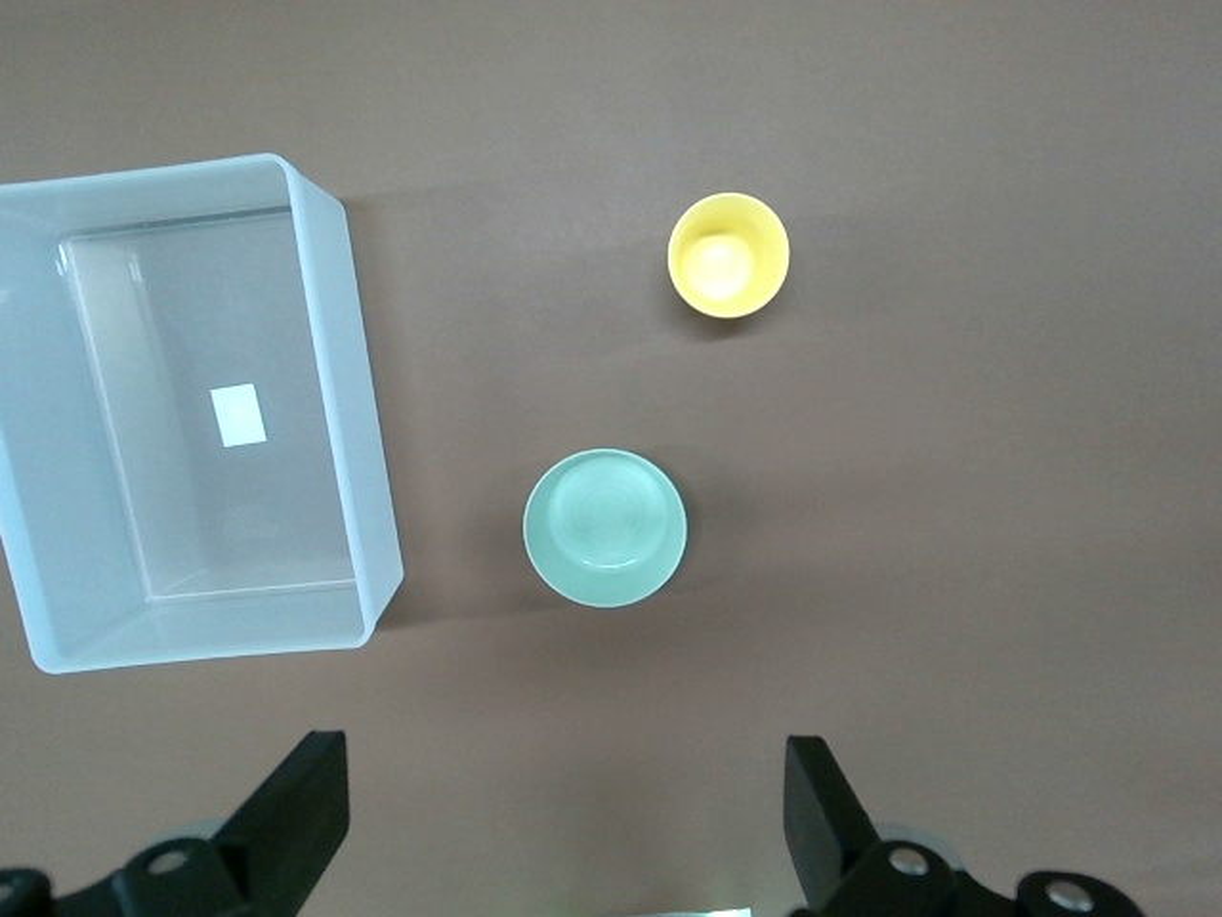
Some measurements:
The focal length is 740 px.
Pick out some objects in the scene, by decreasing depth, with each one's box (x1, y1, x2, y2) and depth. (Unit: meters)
teal bowl: [523, 449, 687, 608]; 0.584 m
light blue plastic bin: [0, 155, 403, 672]; 0.582 m
yellow cup: [668, 193, 789, 319]; 0.531 m

